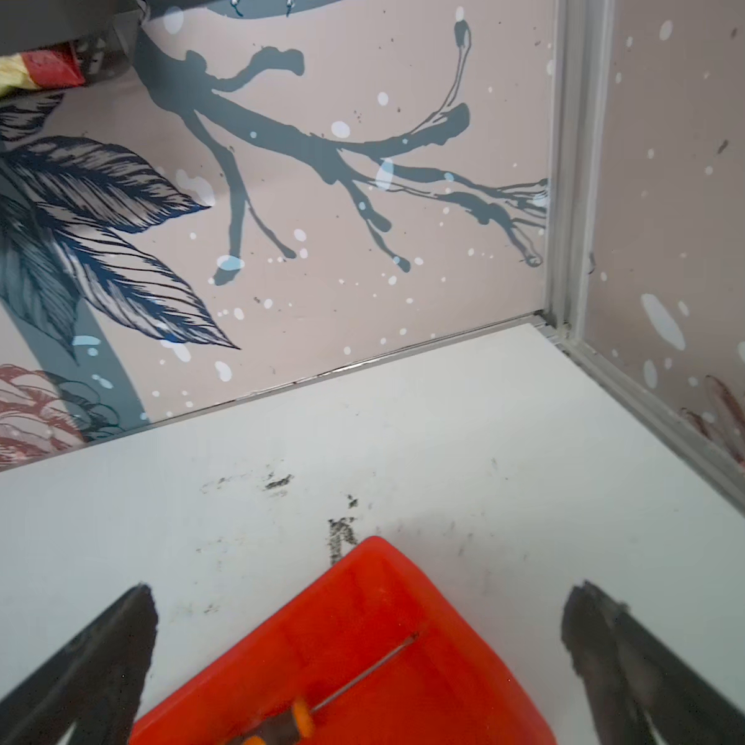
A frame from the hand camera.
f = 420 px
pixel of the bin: (351, 613)
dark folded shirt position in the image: not in frame
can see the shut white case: no
